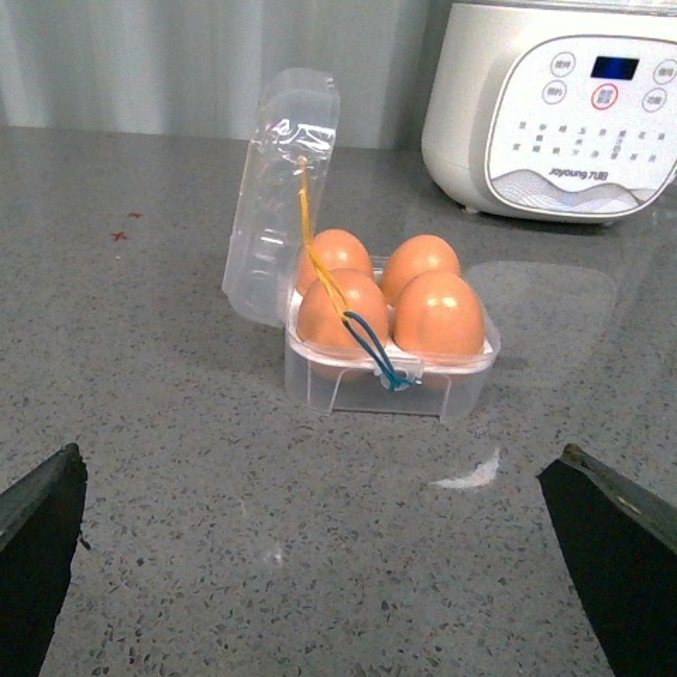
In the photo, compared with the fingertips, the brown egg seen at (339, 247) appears higher.
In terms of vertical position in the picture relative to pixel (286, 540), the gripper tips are further up.
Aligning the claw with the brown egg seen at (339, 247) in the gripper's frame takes 3 cm to the right and 3 cm down.
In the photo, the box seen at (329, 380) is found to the right of the gripper.
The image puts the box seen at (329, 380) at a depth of 26 cm.
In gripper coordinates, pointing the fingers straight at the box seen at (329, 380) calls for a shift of 2 cm to the right and 7 cm down.
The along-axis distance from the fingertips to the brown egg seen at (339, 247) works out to 20 cm.
